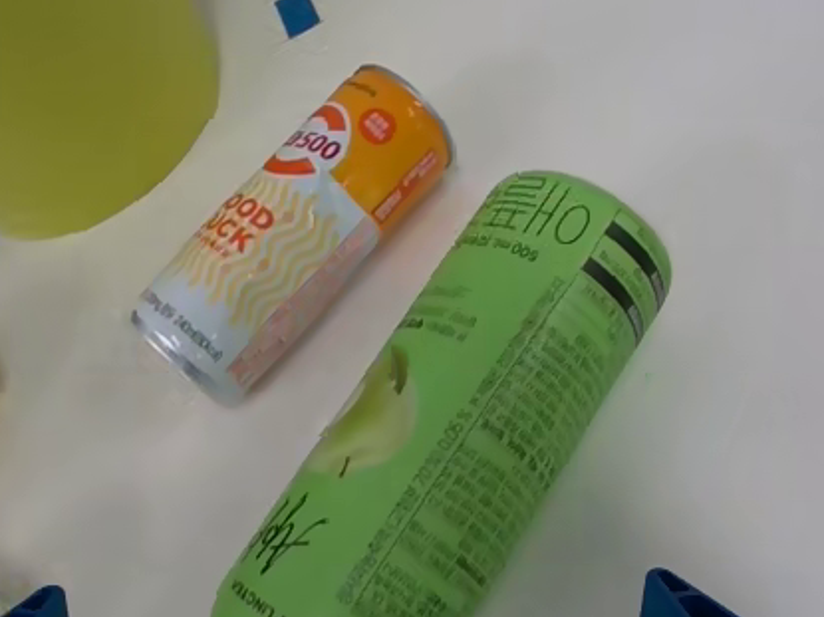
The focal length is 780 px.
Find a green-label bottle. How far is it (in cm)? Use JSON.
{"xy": [451, 453], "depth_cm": 19.9}
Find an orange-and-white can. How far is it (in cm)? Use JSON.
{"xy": [292, 237], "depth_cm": 27.6}
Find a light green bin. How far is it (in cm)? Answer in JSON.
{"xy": [22, 16], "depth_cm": 29.8}
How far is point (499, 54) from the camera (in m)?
0.346
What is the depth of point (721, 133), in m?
0.285
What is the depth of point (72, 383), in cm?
34.5
